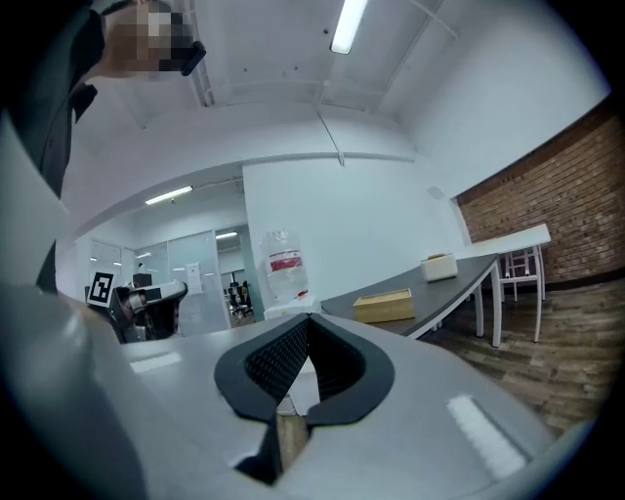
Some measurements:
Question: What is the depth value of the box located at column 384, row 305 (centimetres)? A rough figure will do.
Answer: 49

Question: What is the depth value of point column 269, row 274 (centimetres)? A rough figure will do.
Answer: 88

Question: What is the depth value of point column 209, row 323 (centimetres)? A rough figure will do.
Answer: 253

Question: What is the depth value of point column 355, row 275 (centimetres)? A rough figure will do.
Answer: 122

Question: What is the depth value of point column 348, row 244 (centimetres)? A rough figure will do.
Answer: 126

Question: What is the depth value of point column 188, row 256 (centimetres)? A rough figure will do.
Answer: 271

